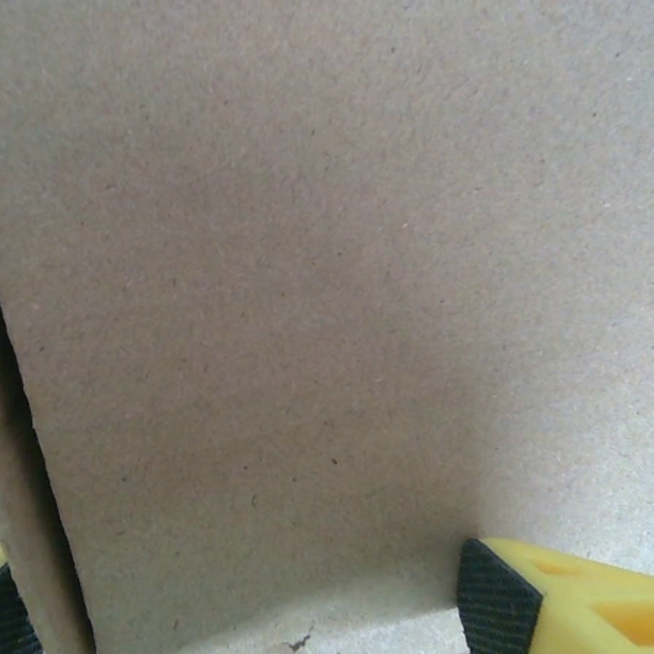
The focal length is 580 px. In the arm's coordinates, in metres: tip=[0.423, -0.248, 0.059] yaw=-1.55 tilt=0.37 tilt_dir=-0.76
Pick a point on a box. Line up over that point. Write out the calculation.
Box: at (316, 292)
Spot straight below the gripper: (253, 569)
Error right in the image: about 0.006 m
Error up in the image: about 0.046 m
Image right, in the arm's axes = (cos(yaw), sin(yaw)) = (cos(-1.55), sin(-1.55)) = (0.021, -1.000)
Image up, in the arm's axes = (-sin(yaw), cos(yaw)) = (1.000, 0.021)
Move = error right * image right + error up * image up = 0.006 * (0.021, -1.000) + 0.046 * (1.000, 0.021) = (0.046, -0.005) m
Target = tip + move = (0.423, -0.248) + (0.046, -0.005) = (0.469, -0.253) m
Distance to move = sqrt(0.046^2 + (-0.005)^2) = 0.046 m
Already lined up (within 0.02 m)? 0.046 >= 0.02, so no
